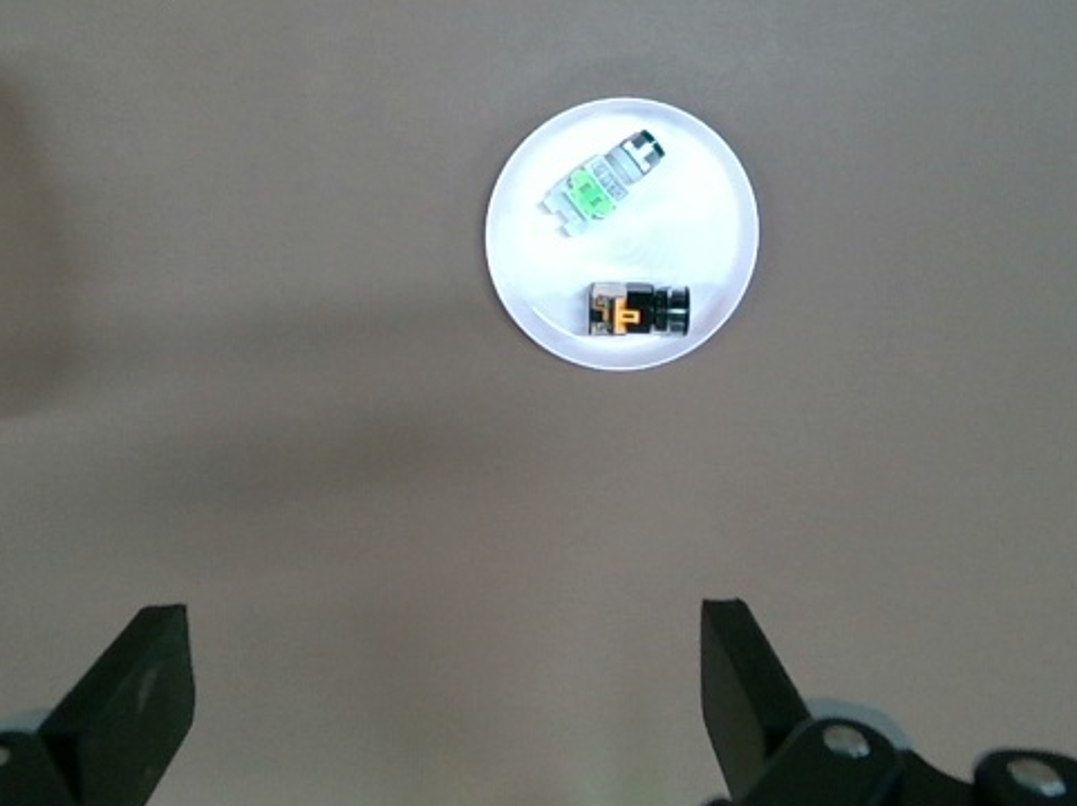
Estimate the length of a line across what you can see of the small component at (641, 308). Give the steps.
Physical size ≈ 6.6 cm
Edge pixels: (589, 308), (688, 308)
Size in pixels = 688 − 589 = 99 px
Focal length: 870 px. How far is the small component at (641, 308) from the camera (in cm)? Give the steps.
Depth = focal length × physical size ÷ size in pixels = 870 × 6.6 ÷ 99 = 58.0 cm
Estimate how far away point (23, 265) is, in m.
0.612
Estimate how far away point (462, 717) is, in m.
0.663
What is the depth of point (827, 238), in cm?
60.1
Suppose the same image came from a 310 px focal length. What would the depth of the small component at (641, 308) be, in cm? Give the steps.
Depth = focal length × physical size ÷ size in pixels = 310 × 6.6 ÷ 99 = 20.7 cm
